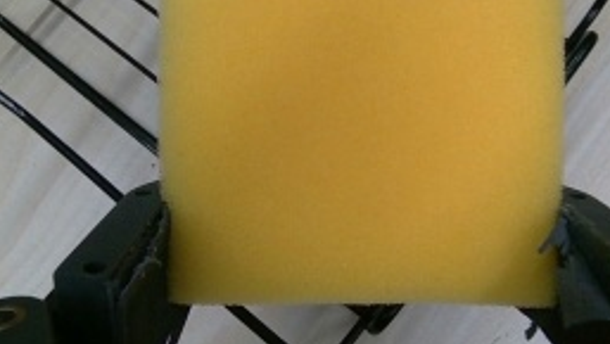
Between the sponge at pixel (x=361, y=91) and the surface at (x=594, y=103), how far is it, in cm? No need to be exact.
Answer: About 15 centimetres
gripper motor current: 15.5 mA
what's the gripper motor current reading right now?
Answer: the gripper motor current is 15.5 mA.
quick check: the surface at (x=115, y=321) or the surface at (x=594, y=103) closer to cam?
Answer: The surface at (x=115, y=321)
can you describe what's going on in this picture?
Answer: a yellow sponge-like block is right in front of the camera, between two dark gripper fingers. behind it there are black wires that look like part of a rack, over a pale surface with a wood-like grain.
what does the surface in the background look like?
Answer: it's a pale, light greyish surface with a wood-like grain.
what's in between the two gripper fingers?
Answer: a yellow foam block that looks like a sponge is between them.
